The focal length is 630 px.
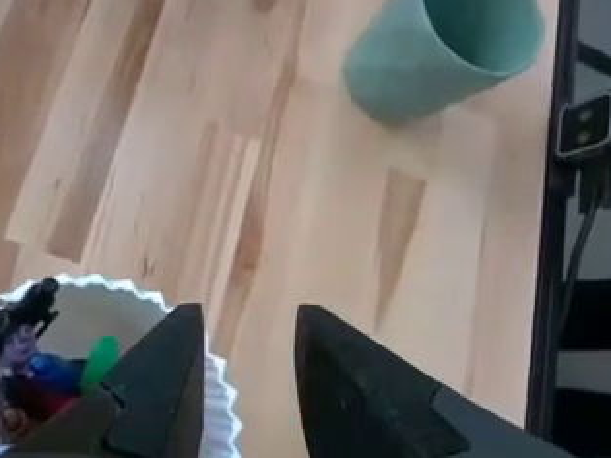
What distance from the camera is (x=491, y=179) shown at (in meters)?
0.493

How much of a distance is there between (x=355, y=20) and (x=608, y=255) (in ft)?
5.111

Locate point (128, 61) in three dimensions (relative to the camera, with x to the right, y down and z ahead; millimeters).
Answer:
(-111, -106, 382)

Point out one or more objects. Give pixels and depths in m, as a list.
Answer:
- pen holder [414,49]: 0.384 m

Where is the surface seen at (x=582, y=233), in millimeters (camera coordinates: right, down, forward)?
(199, 3, 497)

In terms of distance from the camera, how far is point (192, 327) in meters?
0.093

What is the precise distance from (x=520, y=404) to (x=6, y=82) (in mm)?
396

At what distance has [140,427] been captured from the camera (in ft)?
0.203

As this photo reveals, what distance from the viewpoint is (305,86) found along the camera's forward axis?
0.437m

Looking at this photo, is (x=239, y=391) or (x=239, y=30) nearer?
(x=239, y=391)

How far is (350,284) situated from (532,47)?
180 millimetres

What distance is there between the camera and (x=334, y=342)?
90 mm

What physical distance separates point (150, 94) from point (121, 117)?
2.5 centimetres

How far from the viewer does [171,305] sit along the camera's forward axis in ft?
1.182

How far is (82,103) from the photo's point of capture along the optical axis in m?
0.362

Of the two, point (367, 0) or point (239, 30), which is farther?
point (367, 0)

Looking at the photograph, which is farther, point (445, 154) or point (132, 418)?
point (445, 154)

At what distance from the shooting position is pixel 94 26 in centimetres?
37.6
